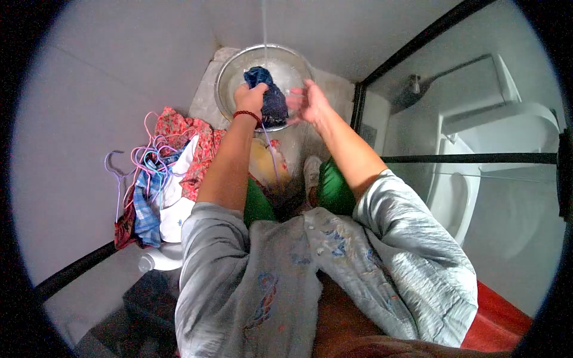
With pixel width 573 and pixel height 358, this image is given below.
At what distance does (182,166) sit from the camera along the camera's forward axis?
0.567 metres

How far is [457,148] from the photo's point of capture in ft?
1.374

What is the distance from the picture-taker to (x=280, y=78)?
0.695m

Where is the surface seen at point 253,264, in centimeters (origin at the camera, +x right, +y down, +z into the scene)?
(-4.6, 10.8, 20.0)

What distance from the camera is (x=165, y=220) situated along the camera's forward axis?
51.6 centimetres

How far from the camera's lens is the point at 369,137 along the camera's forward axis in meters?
0.825

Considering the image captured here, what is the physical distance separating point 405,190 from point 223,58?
890 millimetres

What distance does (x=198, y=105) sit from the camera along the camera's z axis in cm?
70.5

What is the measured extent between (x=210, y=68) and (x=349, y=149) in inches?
29.88

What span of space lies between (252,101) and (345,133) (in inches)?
7.31

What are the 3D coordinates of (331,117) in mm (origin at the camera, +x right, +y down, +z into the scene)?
(78, -112, 345)

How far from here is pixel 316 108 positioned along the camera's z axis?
0.358 metres

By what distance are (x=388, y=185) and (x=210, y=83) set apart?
79.5cm

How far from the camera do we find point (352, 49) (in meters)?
0.729

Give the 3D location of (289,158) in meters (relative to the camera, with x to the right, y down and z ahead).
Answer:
(-0.008, -0.068, 0.762)

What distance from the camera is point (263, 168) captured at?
0.690 meters
